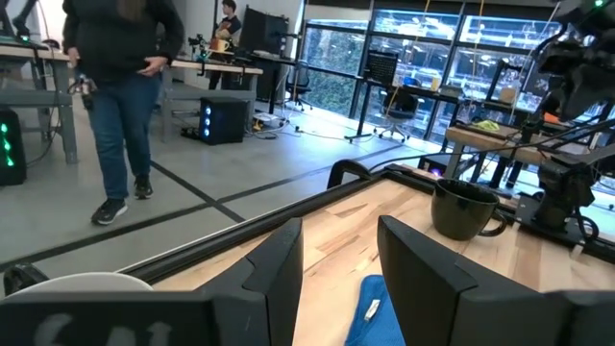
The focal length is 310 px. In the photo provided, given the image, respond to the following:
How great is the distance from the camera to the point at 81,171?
2449 mm

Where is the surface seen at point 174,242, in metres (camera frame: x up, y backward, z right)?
(-0.390, -1.817, -0.799)

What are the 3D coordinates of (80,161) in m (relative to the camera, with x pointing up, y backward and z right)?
(0.120, -2.592, -1.940)

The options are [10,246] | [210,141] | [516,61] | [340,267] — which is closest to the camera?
[340,267]

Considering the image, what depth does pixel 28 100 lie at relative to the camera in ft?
7.183

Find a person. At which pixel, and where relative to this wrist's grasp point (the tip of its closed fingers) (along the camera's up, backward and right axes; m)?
(120,86), offset (0.531, -1.661, -1.102)

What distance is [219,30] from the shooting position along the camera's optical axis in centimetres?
361.6

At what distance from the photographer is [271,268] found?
2.68 inches

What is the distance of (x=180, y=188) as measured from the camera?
97.18 inches

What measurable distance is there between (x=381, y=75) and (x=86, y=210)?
3987 mm

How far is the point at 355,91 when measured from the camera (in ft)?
17.592

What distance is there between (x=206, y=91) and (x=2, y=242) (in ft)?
8.090

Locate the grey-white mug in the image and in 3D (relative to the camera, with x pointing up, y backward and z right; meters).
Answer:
[77, 284], at (-0.076, -0.217, -0.164)

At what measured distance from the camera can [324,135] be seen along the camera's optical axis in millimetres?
4954

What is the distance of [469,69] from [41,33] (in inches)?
192.37

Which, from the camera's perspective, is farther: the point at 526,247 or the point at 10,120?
the point at 10,120

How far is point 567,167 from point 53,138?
3.570m

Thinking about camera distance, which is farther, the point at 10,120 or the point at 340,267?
the point at 10,120

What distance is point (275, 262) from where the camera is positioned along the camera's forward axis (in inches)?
2.79
